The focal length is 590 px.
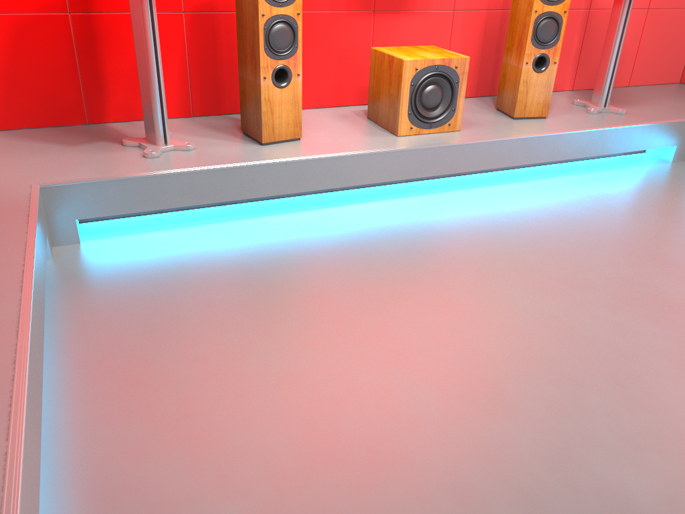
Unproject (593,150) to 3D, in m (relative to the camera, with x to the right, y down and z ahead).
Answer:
(1.34, -0.57, 3.17)

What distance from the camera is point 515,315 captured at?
197 cm

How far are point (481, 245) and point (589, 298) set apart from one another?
49 centimetres

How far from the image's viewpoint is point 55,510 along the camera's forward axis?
1246 mm

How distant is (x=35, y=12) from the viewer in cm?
258

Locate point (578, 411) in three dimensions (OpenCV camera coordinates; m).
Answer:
(0.62, 0.41, 1.57)

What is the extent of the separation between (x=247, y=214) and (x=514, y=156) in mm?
1367

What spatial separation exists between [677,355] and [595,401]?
1.30ft

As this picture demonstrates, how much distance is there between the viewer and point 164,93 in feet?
8.09

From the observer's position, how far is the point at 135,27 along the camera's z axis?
2.38m

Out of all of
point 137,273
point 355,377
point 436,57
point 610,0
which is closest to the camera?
point 355,377

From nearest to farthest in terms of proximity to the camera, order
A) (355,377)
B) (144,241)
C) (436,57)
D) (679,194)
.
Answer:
1. (355,377)
2. (144,241)
3. (436,57)
4. (679,194)

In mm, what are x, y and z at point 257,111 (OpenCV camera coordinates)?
(-374, -644, 2625)

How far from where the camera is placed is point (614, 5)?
3.28 m

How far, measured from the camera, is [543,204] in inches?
111

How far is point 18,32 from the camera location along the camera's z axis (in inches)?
102

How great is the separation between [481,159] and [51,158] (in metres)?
1.93

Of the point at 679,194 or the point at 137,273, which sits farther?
the point at 679,194

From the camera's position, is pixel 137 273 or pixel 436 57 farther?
pixel 436 57

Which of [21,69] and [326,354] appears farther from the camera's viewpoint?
[21,69]

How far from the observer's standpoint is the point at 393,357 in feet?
5.73

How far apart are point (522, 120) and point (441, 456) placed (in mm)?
2309

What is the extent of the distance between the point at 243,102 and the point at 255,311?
3.96 ft
